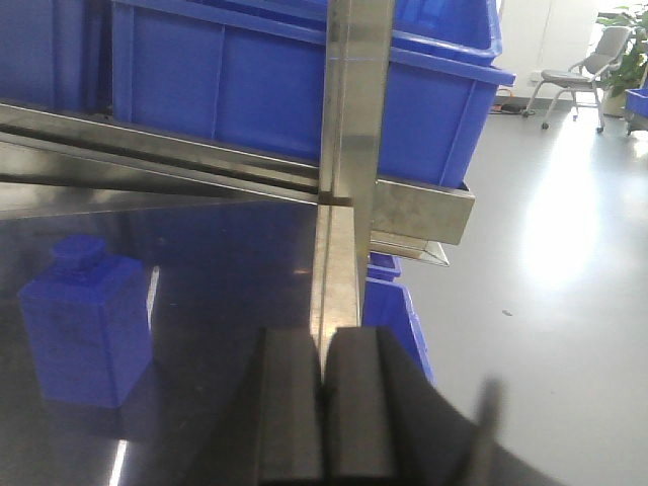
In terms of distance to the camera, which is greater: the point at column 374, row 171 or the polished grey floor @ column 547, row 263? The polished grey floor @ column 547, row 263.
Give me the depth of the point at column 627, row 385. 1404 millimetres.
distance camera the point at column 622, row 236 2295 millimetres.
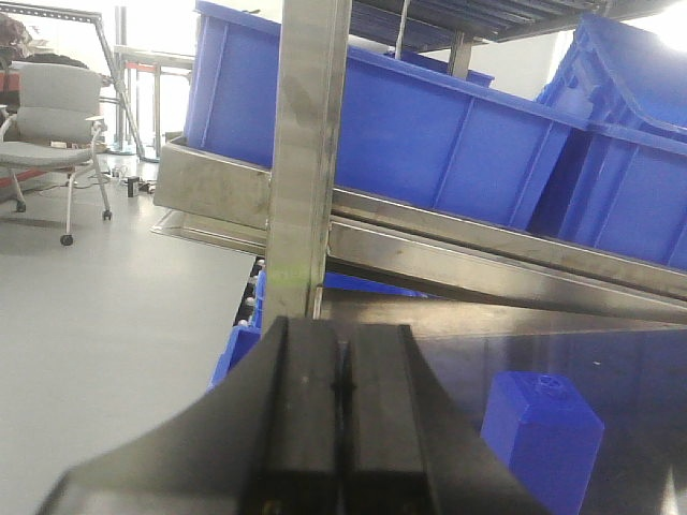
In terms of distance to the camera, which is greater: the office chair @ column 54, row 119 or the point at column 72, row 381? The office chair @ column 54, row 119.
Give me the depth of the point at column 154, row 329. 1867 millimetres.
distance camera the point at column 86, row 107 2926 millimetres.
